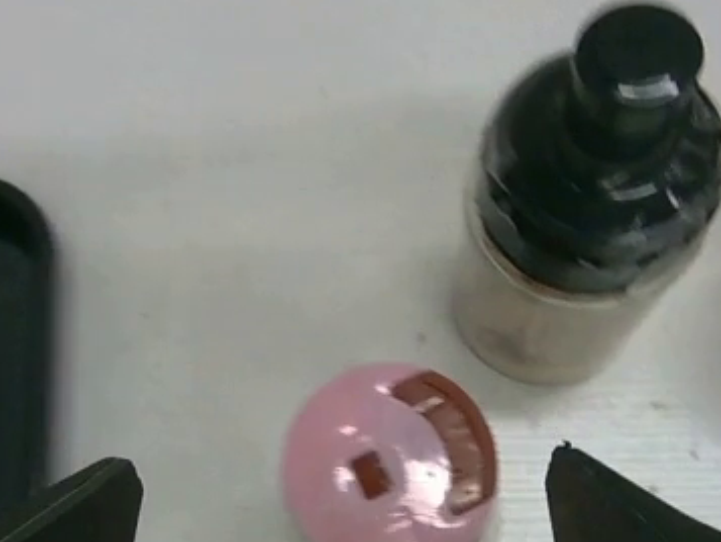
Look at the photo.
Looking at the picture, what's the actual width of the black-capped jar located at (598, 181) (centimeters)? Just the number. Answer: 5.5
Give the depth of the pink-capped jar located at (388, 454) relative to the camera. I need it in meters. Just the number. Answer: 0.168
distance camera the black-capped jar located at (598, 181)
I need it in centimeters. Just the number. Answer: 17.6
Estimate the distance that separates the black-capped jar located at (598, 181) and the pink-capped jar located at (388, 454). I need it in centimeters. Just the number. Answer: 7.6
